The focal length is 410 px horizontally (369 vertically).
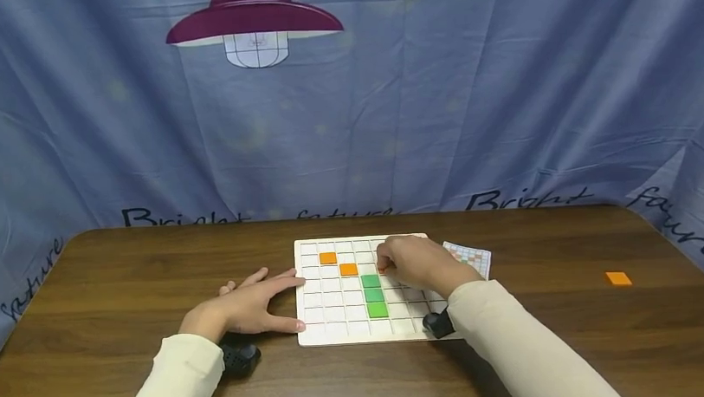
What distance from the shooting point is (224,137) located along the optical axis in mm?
583

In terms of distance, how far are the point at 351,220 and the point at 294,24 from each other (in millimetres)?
368

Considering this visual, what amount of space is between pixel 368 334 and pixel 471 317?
15.0cm

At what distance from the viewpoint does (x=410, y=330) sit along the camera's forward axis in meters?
0.53

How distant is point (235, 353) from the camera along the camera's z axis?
0.45 meters

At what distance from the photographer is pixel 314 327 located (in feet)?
1.74

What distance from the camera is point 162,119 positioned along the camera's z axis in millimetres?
554

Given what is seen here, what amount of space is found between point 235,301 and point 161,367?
0.12 meters

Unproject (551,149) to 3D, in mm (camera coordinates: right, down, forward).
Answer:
(321, -85, 727)

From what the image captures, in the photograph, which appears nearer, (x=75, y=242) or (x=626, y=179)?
(x=75, y=242)

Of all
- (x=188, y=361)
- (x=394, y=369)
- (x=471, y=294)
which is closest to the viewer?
(x=188, y=361)

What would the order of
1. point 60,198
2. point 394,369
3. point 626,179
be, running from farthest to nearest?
point 626,179 > point 60,198 > point 394,369

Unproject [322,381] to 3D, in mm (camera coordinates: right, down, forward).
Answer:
(-33, 241, 460)

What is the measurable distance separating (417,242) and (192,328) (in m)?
0.30

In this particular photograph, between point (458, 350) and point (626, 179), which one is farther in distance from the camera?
point (626, 179)

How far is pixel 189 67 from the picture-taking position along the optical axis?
50.5 cm

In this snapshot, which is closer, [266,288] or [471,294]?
[471,294]

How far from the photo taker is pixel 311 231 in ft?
2.33

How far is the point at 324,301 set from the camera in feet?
1.86

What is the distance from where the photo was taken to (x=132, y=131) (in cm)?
56.5

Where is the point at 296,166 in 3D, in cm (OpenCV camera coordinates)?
(-8.8, -5.5, 65.0)

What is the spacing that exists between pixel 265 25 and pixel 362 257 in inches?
14.86

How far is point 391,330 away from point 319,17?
43.7cm
